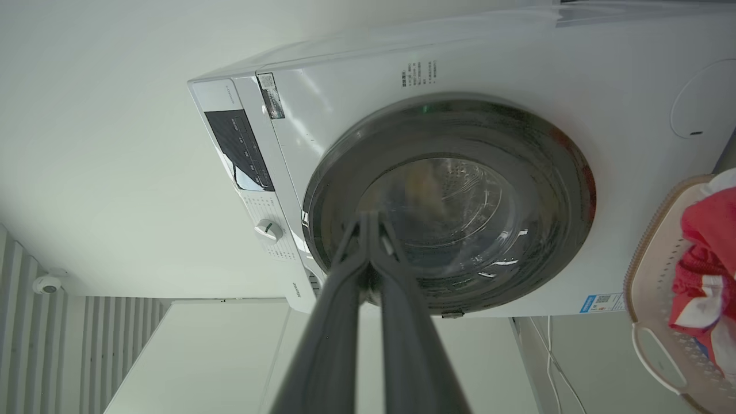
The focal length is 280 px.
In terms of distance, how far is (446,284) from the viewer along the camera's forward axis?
1.999 ft

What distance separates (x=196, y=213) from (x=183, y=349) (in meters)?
0.767

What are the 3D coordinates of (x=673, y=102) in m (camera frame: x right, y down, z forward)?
(0.427, -0.140, 0.368)

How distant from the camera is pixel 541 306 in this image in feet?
2.095

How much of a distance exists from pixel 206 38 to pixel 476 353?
5.352 feet

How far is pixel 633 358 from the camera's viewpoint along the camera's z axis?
0.662m

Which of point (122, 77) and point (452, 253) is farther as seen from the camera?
point (122, 77)

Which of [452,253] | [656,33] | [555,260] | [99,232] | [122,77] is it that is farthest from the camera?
[99,232]

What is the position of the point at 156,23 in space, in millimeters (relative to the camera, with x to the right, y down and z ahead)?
(-656, -564, 854)

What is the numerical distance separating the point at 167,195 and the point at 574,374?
1.767m

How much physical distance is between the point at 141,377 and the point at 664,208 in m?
2.021

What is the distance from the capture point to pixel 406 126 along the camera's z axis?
0.368m

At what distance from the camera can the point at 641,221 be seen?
48.2 centimetres

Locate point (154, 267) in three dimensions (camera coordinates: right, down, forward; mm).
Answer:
(-1217, 368, 1595)

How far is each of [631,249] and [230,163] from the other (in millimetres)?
766

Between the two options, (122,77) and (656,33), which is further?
(122,77)

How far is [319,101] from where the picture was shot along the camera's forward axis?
0.402 metres

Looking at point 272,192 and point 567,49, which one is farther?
point 272,192

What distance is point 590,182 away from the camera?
0.398m

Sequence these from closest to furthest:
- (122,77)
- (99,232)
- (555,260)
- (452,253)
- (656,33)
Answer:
(656,33)
(555,260)
(452,253)
(122,77)
(99,232)

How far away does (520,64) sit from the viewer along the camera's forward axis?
1.169 ft

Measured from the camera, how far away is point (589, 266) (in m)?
0.553

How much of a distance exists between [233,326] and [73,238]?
39.82 inches
